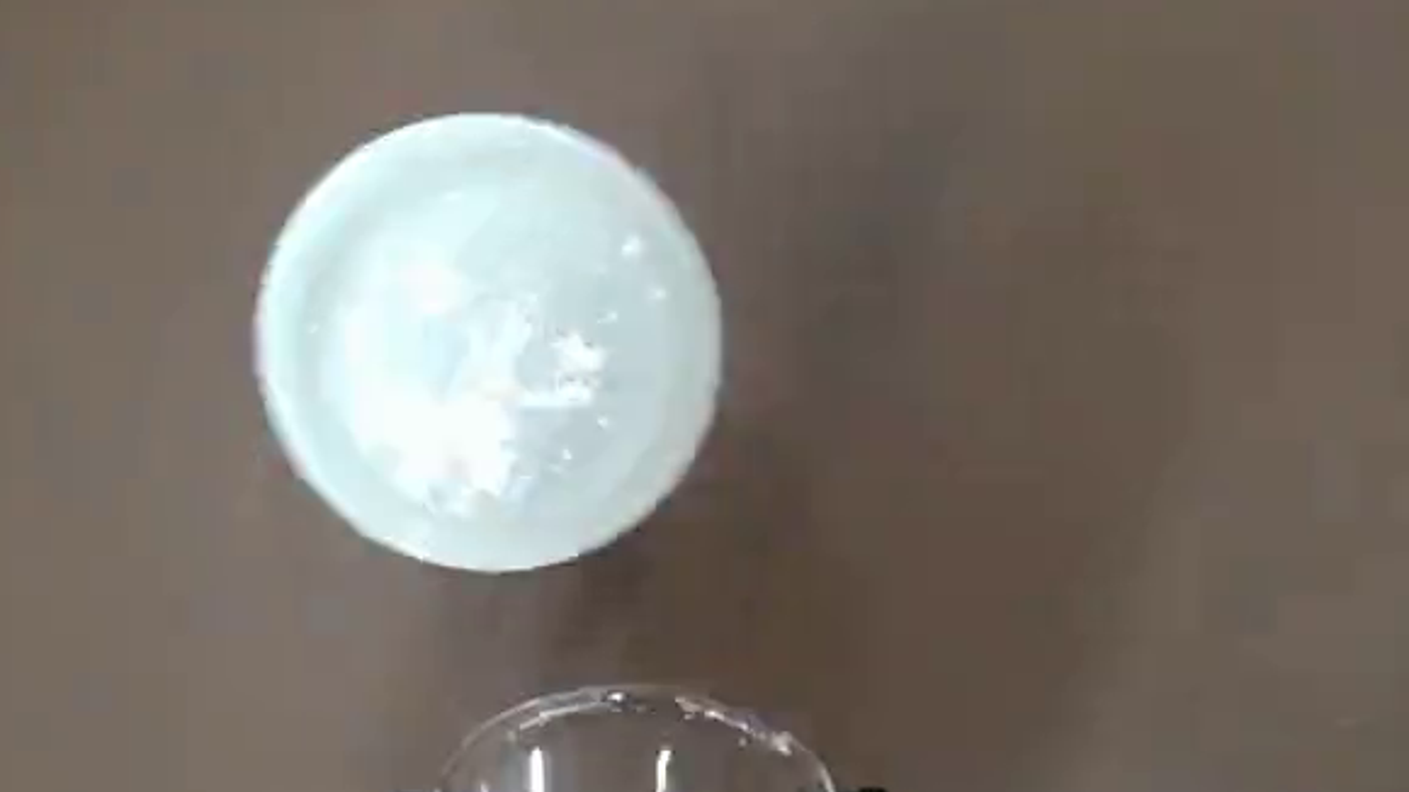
(1) Range to the white bowl located at (x=491, y=312)?
(A) 0.263 m
(B) 0.171 m
Solution: A
(2) the white bowl located at (x=491, y=312), width
(A) 0.491 m
(B) 0.120 m
(C) 0.243 m
(D) 0.994 m
Solution: B
